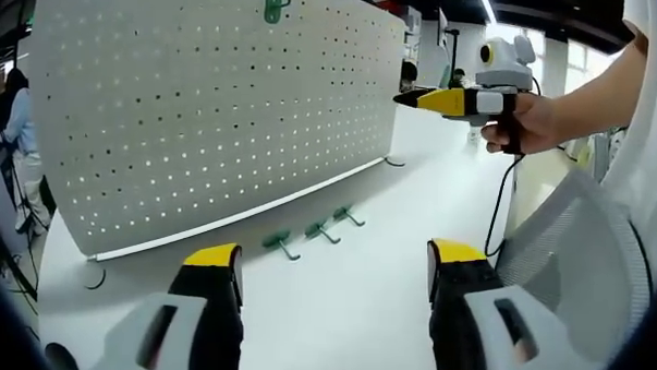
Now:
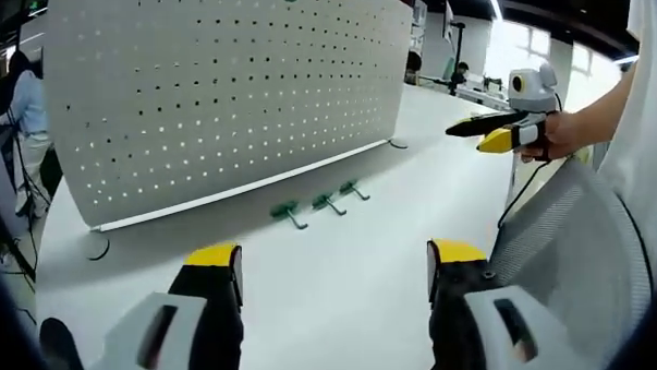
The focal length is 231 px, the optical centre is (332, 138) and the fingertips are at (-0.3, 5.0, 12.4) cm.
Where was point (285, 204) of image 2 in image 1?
[277, 233]
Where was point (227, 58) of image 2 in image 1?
[211, 86]
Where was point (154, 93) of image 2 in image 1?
[141, 126]
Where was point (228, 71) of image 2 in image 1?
[213, 99]
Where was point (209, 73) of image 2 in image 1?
[194, 103]
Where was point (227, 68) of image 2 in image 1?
[212, 96]
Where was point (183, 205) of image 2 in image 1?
[176, 236]
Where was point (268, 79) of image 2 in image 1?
[255, 104]
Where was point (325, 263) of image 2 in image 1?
[319, 294]
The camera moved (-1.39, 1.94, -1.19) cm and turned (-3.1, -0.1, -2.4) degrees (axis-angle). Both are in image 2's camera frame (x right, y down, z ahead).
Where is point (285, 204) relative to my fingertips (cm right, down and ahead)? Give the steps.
Same point in image 1: (277, 233)
Lens distortion: too large to triangulate
Depth ≈ 31.7 cm
Right of the camera ≈ -6.9 cm
Down from the camera ≈ 9.4 cm
Offset = (right, down, depth) - fingertips = (-6.9, 9.4, 31.7) - (-0.3, 5.0, 12.4) = (-6.6, 4.4, 19.3) cm
Between the fingers? no
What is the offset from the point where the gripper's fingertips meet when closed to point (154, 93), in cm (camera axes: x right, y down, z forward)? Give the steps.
Same point in image 1: (141, 126)
Lens distortion: too large to triangulate
Depth ≈ 20.7 cm
Right of the camera ≈ -21.0 cm
Down from the camera ≈ -5.3 cm
Offset = (right, down, depth) - fingertips = (-21.0, -5.3, 20.7) - (-0.3, 5.0, 12.4) = (-20.7, -10.3, 8.3) cm
Between the fingers? no
